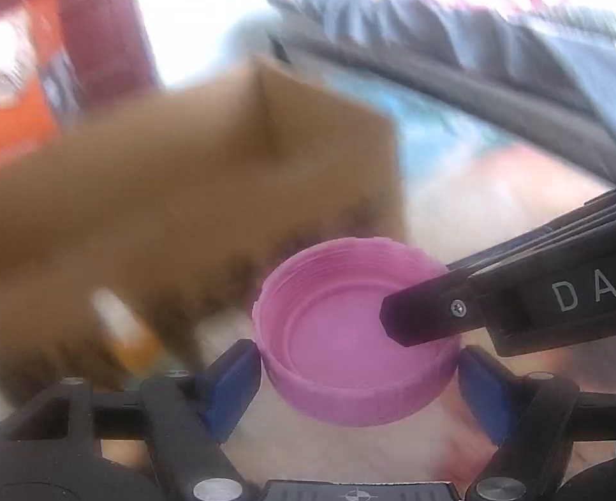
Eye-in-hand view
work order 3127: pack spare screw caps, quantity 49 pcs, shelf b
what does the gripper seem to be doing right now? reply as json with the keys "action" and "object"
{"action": "holding", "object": "pink round cap"}

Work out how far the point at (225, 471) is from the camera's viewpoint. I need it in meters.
0.067

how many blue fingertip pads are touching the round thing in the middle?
two pads

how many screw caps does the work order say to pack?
the work order says to pack 49 pcs.

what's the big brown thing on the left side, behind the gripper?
an open cardboard box

